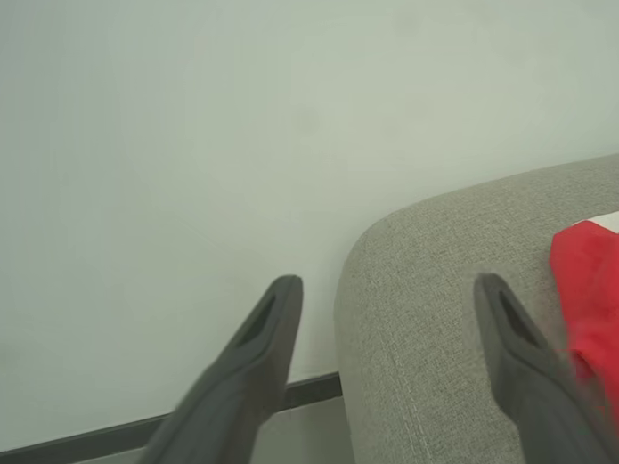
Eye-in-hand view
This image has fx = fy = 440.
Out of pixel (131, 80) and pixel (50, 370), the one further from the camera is pixel (50, 370).
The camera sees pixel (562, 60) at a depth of 0.383 m.
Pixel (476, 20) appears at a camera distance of 0.370 m.
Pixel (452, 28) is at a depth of 0.375 m.
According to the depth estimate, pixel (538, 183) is 0.339 m from the camera.
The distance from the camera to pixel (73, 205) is 0.462 m.
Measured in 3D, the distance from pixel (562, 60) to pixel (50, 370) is 0.662 m.
